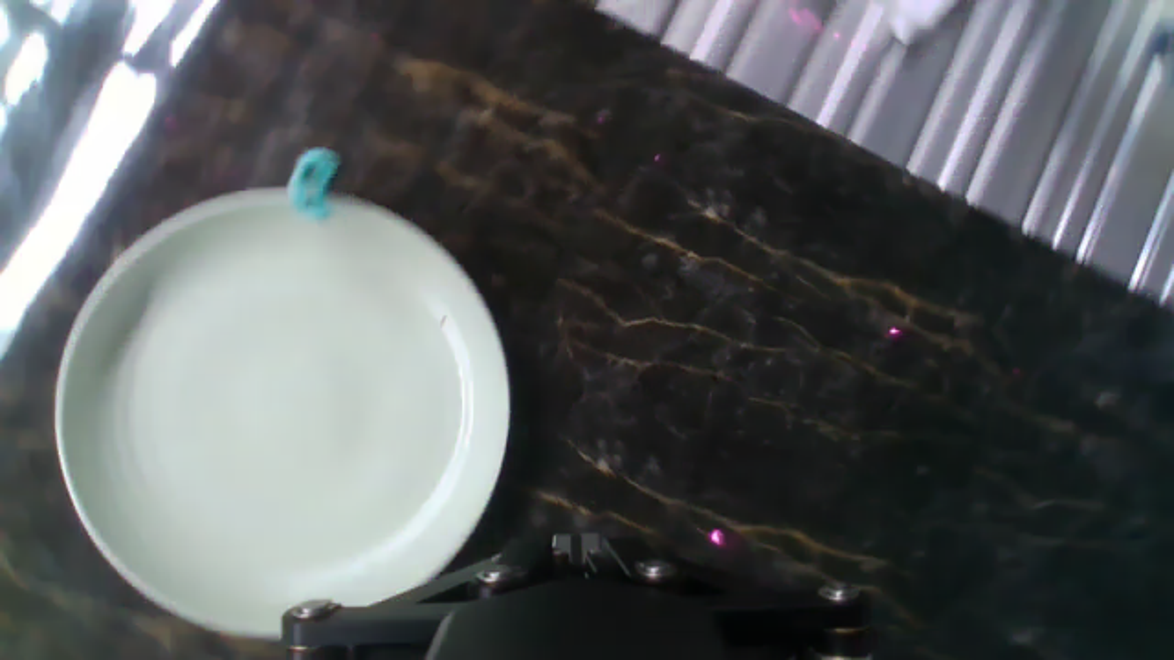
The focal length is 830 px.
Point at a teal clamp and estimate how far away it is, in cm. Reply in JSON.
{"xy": [316, 167], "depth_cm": 35.7}
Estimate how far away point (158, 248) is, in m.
0.372
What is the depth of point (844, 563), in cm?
45.4
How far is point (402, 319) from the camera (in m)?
0.412
